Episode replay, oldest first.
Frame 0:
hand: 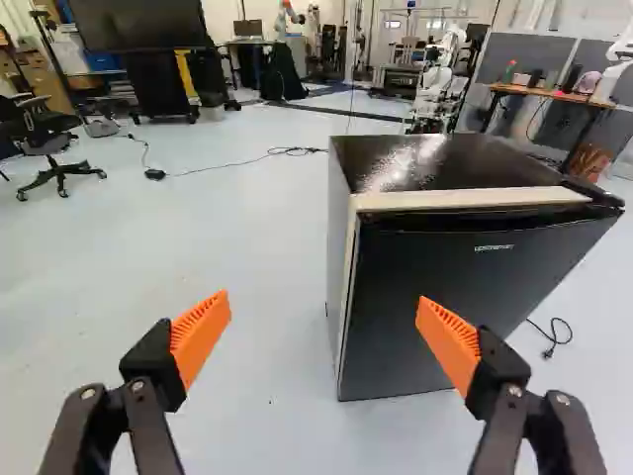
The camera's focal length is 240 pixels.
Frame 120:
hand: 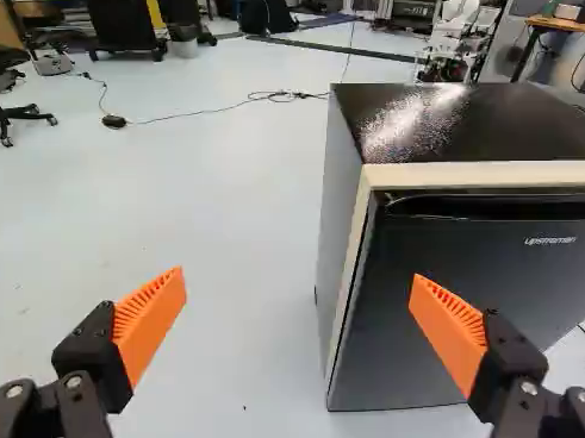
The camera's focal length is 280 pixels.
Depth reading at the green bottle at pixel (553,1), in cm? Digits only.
201.8
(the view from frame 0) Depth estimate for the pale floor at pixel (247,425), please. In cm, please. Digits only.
72.7
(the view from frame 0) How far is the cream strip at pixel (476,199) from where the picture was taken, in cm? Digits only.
39.6
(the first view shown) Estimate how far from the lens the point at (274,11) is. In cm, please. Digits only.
453.2
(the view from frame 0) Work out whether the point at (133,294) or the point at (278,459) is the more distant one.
point at (133,294)
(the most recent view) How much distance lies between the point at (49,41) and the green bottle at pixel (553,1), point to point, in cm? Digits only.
505.1
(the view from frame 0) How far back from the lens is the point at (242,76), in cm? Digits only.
536.7
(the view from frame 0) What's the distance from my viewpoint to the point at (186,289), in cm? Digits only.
113.1
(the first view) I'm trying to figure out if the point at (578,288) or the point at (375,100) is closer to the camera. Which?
point at (578,288)
